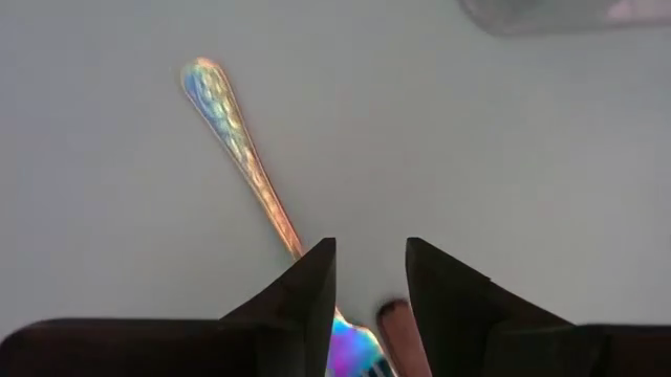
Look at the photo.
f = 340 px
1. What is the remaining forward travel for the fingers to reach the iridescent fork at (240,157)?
5.3 centimeters.
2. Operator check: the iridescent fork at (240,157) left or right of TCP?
Left.
